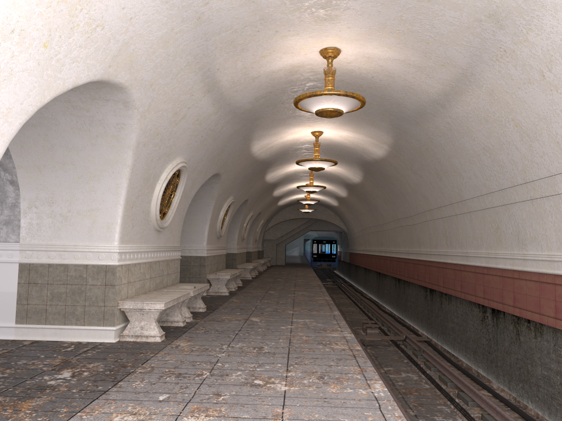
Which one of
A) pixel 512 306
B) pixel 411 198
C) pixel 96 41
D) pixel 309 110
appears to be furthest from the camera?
pixel 411 198

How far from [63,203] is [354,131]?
678cm

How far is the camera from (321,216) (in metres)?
30.7

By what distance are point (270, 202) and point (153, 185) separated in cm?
1576

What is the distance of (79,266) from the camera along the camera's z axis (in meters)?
6.25

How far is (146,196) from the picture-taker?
7.08 m

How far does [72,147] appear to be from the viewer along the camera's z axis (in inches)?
236

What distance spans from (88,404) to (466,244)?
7.66 meters

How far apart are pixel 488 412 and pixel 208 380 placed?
13.8 ft

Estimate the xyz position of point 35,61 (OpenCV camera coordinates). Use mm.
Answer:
(-1810, -1100, 3594)

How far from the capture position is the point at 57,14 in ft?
11.5

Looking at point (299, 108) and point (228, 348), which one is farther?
point (299, 108)

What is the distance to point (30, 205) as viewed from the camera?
248 inches

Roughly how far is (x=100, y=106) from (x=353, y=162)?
32.5ft

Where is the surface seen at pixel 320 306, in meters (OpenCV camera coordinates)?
(0.84, 2.04, 10.37)

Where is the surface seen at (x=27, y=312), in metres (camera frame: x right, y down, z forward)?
(-3.25, 1.30, 6.23)

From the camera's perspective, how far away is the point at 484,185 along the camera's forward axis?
313 inches

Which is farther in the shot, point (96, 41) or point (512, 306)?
point (512, 306)

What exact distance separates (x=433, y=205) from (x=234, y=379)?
781 centimetres

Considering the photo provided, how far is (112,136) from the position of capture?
5859 mm

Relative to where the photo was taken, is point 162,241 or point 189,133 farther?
point 162,241

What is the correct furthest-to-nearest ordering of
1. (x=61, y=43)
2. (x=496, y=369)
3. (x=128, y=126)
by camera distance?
(x=496, y=369) → (x=128, y=126) → (x=61, y=43)

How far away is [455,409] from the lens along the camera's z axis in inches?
287
